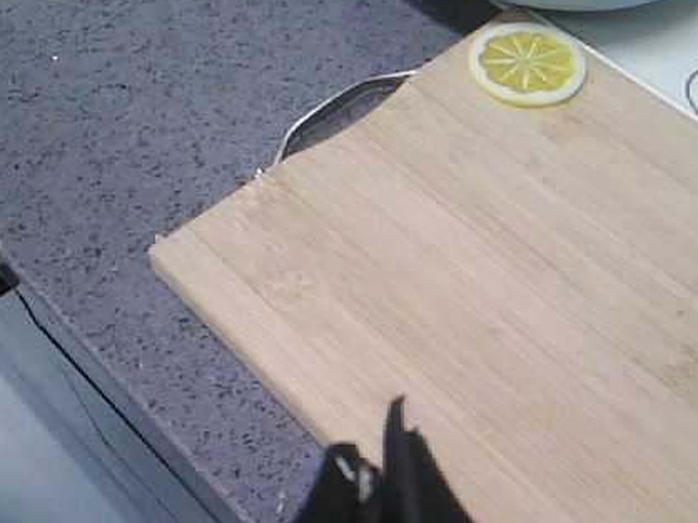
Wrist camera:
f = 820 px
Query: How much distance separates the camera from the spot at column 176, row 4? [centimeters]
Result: 45.5 centimeters
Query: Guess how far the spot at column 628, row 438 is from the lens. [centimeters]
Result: 30.3 centimeters
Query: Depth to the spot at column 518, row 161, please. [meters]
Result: 0.380 meters
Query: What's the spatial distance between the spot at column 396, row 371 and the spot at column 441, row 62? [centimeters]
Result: 17.4 centimeters
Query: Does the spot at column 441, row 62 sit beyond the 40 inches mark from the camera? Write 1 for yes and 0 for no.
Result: 0
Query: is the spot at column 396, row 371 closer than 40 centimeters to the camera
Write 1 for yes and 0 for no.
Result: 1
